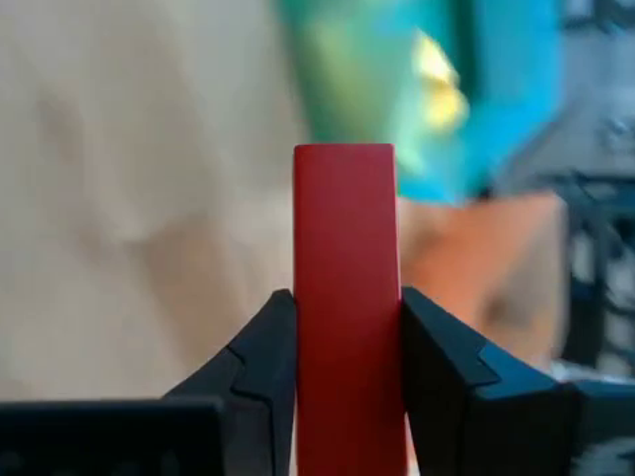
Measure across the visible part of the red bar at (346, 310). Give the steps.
Physical size ≈ 2.2 cm
Endpoints: (298, 311), (398, 309)
Apparent size = √((398 - 298)² + (311 - 309)²) = 100 px
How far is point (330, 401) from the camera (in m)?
0.088
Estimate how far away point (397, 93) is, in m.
0.173
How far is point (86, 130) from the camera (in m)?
0.137
